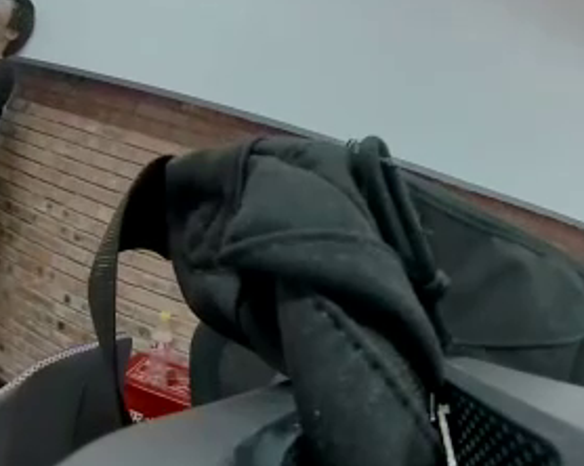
- Work out how far the surface at (530, 28) is from the camera's viewpoint.
- approximately 86.5 cm
- Estimate how far the surface at (146, 131) lies from the surface at (530, 28) in the physical scene.
- approximately 155.3 cm
- farther from camera: the surface at (146, 131) than the surface at (561, 202)?
- yes
- Distance, the surface at (482, 55) to the surface at (555, 234)?
- approximately 79.1 cm
- What is the direct line distance between the surface at (496, 147) and the surface at (446, 93)?
- approximately 26.3 cm
- Where along the depth axis is the surface at (482, 55), counting from the camera?
- approximately 89.1 cm
- does the surface at (496, 147) sit further than 60 cm away from the lens
- yes
- How far back from the lens is the surface at (446, 93)?
- approximately 90.9 cm
